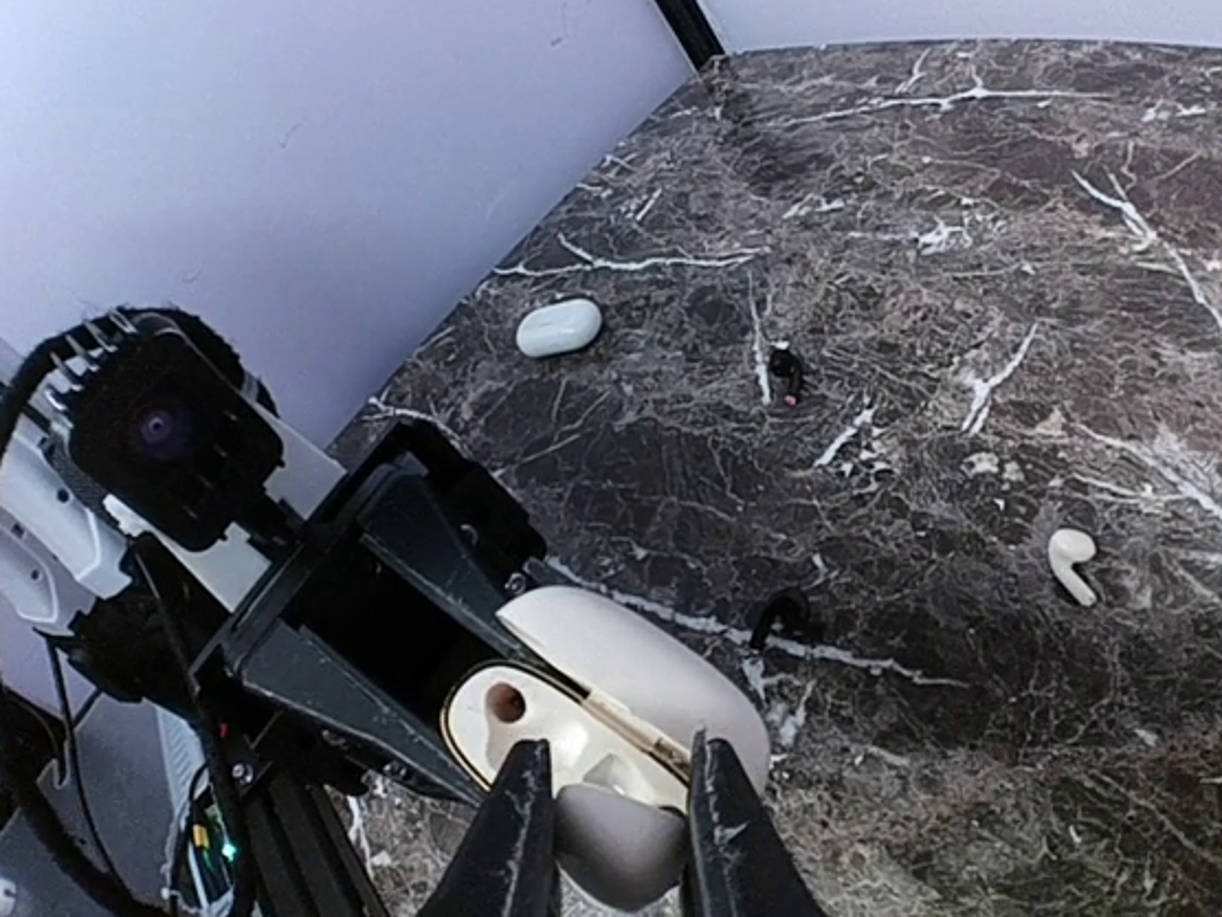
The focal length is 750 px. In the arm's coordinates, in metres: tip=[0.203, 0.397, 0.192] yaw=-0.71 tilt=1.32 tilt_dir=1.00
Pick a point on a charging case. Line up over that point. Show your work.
Charging case: pixel (620, 698)
Where the gripper would land: (889, 905)
Gap right in the picture: about -0.004 m
Gap up in the picture: about 0.016 m
Picture right, in the arm's axes = (cos(yaw), sin(yaw)) = (cos(-0.71), sin(-0.71)) = (0.758, -0.652)
Picture up, in the arm's axes = (-sin(yaw), cos(yaw)) = (0.652, 0.758)
Move = gap right * picture right + gap up * picture up = -0.004 * (0.758, -0.652) + 0.016 * (0.652, 0.758) = (0.007, 0.015) m
Goal = tip + move = (0.203, 0.397) + (0.007, 0.015) = (0.210, 0.412) m
Length of the move = sqrt(0.007^2 + 0.015^2) = 0.017 m
Already lined up (within 0.02 m)? 0.017 < 0.02, so yes
